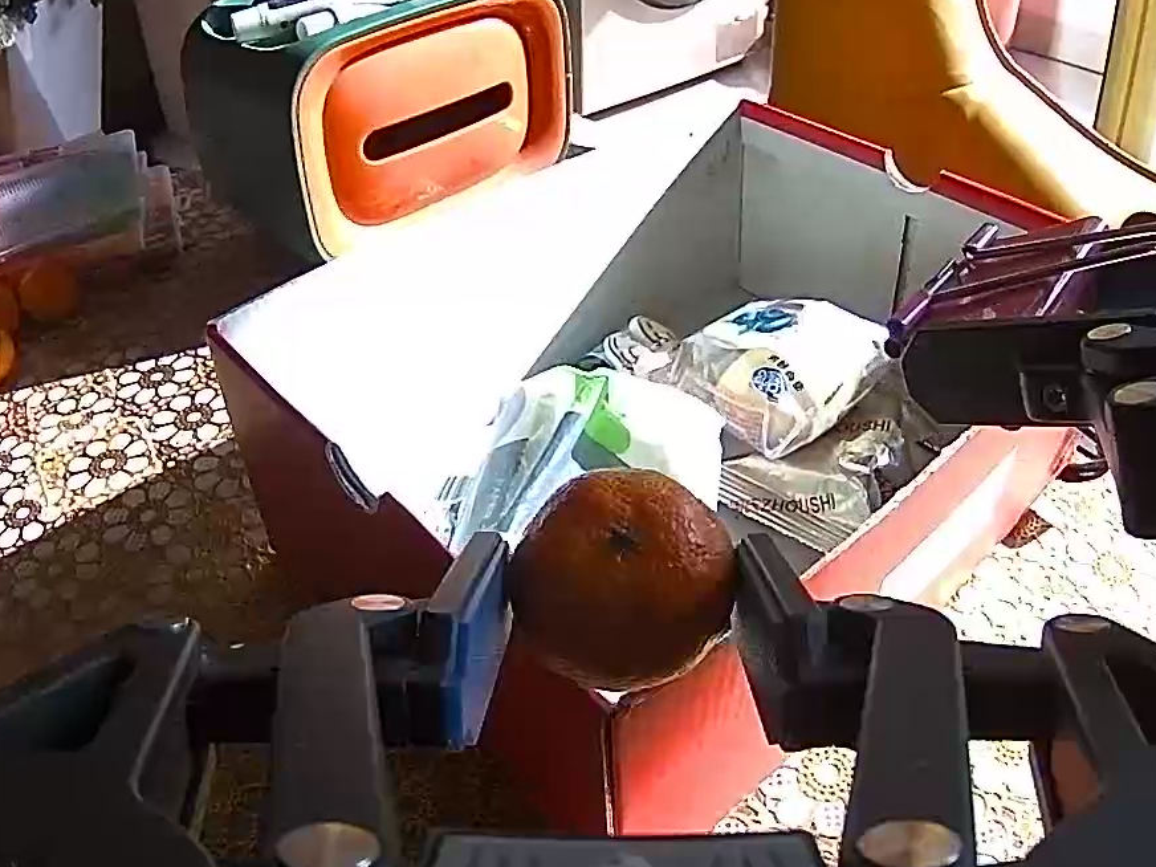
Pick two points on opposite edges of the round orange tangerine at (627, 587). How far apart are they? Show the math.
Physical size ~ 3.2 cm
Opposite edges: (536, 513), (709, 654)
Size in the image = sqrt((709 - 536)**2 + (654 - 513)**2) = 223 px
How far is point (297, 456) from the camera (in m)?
0.293
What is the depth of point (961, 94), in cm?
69.2
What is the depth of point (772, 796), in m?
0.285
